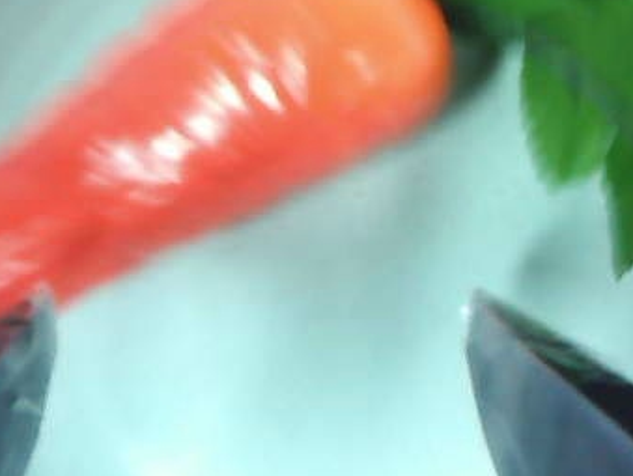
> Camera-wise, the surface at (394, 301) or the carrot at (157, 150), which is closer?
the carrot at (157, 150)
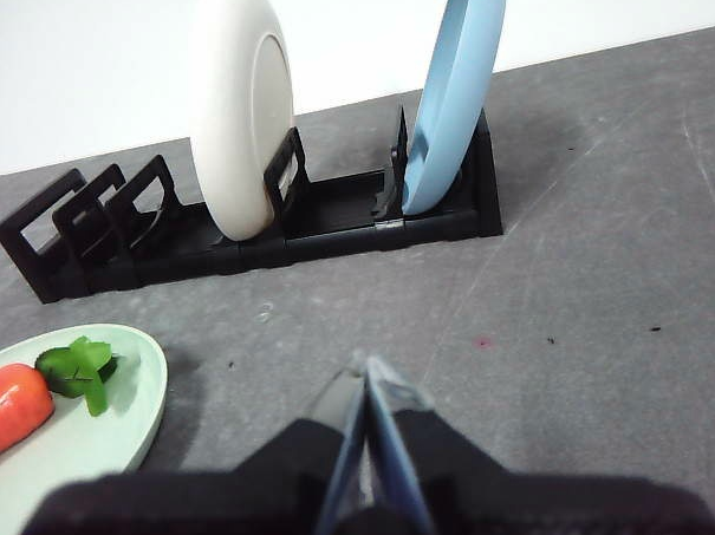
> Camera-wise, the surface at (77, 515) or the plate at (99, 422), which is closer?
the surface at (77, 515)
